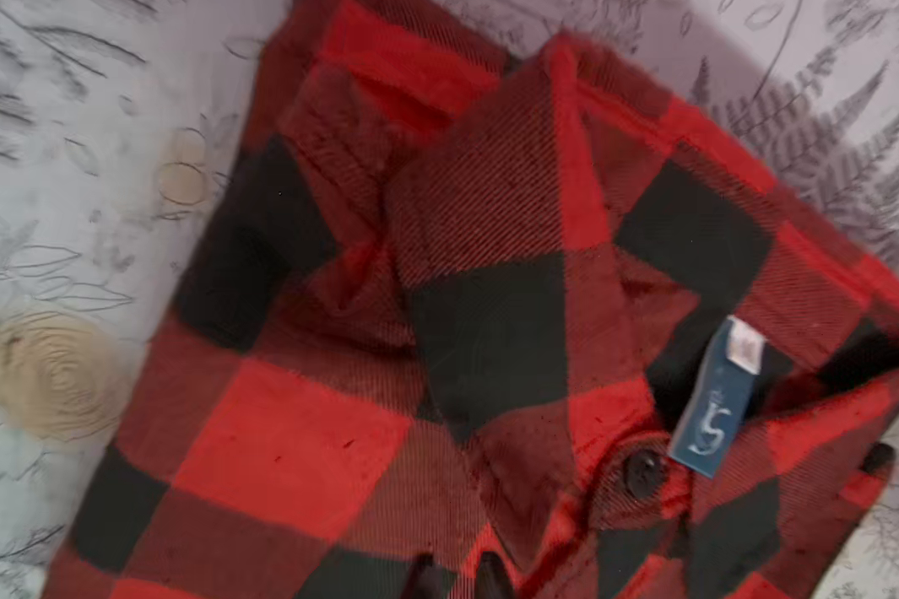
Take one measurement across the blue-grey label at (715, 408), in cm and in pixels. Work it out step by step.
Physical size ≈ 4.4 cm
Opposite edges: (692, 468), (747, 326)
Size in the image = √((747 - 692)² + (468 - 326)²) = 152 px
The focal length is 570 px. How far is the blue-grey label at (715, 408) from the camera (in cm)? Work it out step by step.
Distance = focal length · physical size / size in the image = 570 · 4.4 / 152 = 16.5 cm
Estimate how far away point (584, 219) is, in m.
0.134
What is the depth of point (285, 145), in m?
0.138
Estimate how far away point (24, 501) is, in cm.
17.9
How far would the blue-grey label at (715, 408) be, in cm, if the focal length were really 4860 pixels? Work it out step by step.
Distance = focal length · physical size / size in the image = 4860 · 4.4 / 152 = 140.7 cm
